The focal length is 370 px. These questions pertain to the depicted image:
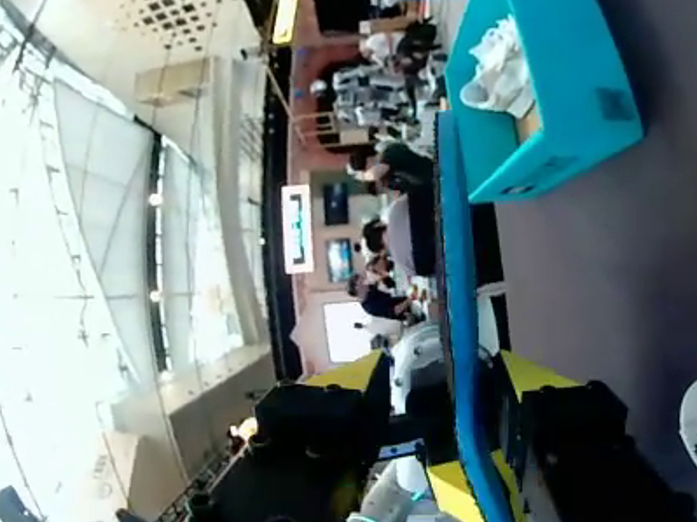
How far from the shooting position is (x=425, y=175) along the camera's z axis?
261.2 cm

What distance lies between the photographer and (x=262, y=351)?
291.92 inches

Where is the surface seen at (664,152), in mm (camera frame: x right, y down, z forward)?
(327, -109, 268)

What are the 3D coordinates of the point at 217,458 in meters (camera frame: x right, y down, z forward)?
(-2.500, 3.449, 5.561)

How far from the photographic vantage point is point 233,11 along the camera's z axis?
5292 mm

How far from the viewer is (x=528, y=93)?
0.524 meters

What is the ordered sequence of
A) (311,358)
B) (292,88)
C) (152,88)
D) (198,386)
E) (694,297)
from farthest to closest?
(311,358)
(292,88)
(198,386)
(152,88)
(694,297)

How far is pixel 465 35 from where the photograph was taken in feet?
1.768

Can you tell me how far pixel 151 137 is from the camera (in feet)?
18.760

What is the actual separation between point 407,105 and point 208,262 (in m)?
4.591

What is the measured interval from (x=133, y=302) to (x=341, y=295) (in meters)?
3.960

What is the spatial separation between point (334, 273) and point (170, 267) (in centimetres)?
318.4

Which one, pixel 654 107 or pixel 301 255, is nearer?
pixel 654 107

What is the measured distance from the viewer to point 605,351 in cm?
43.2

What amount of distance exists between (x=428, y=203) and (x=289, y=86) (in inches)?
243.64

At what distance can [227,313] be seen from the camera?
7.107 metres

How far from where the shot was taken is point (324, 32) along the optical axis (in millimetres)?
5698

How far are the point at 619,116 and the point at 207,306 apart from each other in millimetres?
7133

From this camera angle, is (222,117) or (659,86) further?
(222,117)

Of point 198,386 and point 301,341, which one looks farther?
point 301,341

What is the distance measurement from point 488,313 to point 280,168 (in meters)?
6.617

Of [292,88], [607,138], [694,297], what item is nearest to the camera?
[694,297]

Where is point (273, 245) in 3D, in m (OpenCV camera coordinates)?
(-1.564, -0.295, 7.520)
